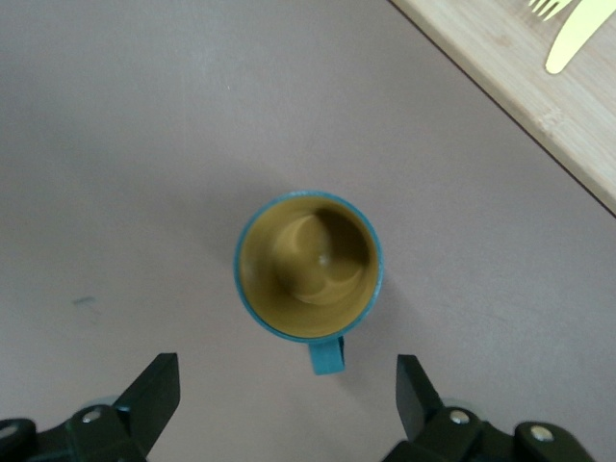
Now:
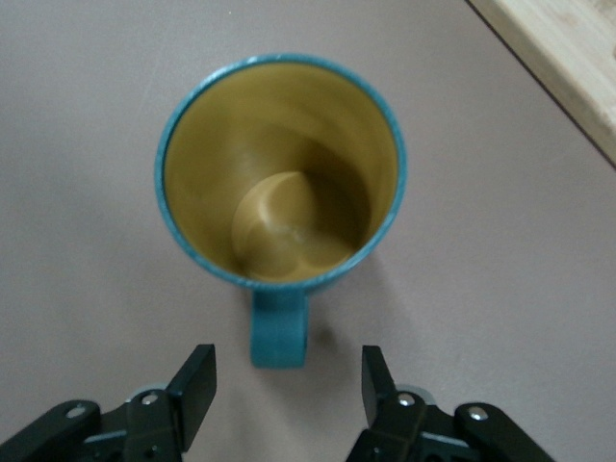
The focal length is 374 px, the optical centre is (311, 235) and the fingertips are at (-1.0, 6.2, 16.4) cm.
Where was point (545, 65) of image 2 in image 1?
[488, 85]
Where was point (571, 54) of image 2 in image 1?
[508, 73]
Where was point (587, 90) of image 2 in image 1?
[524, 105]
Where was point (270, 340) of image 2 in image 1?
[323, 369]
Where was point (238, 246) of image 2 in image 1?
[280, 274]
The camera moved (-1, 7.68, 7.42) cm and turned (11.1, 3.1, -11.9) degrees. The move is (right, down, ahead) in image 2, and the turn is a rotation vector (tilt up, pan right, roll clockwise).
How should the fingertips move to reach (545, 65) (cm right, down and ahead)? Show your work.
Same point in image 1: (488, 85)
Lens distortion: small
Without the rotation = (488, 85) rotated by (-11.1, -3.1, 11.9) degrees = (474, 200)
Disparity in y = 200 − 65 = 135 px
Pixels from centre = 200 − 235 = -35 px
Depth = (focal length × move down − pixels from centre × move ahead) / disparity = (374 × 7.68 − (-35) × 7.42) / 135 = (2872.32 − (-259.7)) / 135 = 3132.02 / 135 = 23.2 cm
Right of the camera ≈ 14.7 cm
Down from the camera ≈ -10.6 cm
Offset = (right, down, depth) − fingertips = (14.7, -10.6, 23.2) − (-1.0, 6.2, 16.4) = (15.7, -16.8, 6.8) cm
Between the fingers? no
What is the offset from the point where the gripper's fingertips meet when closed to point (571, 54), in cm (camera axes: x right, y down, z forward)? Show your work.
Same point in image 1: (508, 73)
Lens distortion: small
Without the rotation = (508, 73) rotated by (-11.1, -3.1, 11.9) degrees = (493, 194)
Disparity in y = 194 − 54 = 140 px
Pixels from centre = 194 − 235 = -41 px
Depth = (focal length × move down − pixels from centre × move ahead) / disparity = (374 × 7.68 − (-41) × 7.42) / 140 = (2872.32 − (-304.22)) / 140 = 3176.54 / 140 = 22.7 cm
Right of the camera ≈ 16.0 cm
Down from the camera ≈ -11.0 cm
Offset = (right, down, depth) − fingertips = (16.0, -11.0, 22.7) − (-1.0, 6.2, 16.4) = (17.0, -17.2, 6.3) cm
Between the fingers? no
